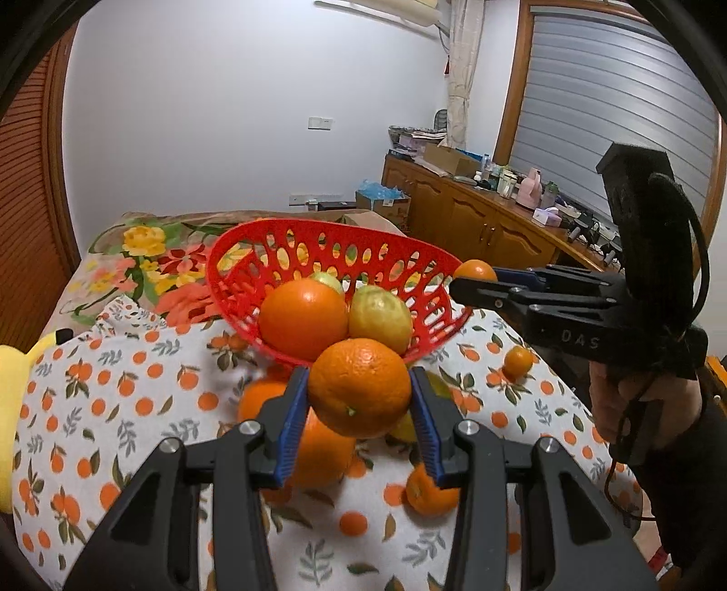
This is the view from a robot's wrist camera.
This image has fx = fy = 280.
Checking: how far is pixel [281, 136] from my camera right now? 166.6 centimetres.
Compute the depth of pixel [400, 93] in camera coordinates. It's 175.1 centimetres away.
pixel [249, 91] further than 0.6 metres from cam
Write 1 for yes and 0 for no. 1
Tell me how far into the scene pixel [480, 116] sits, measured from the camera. Its depth is about 158.4 centimetres.
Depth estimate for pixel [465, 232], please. The depth is 150.3 centimetres.
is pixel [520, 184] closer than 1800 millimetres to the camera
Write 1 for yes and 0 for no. 1
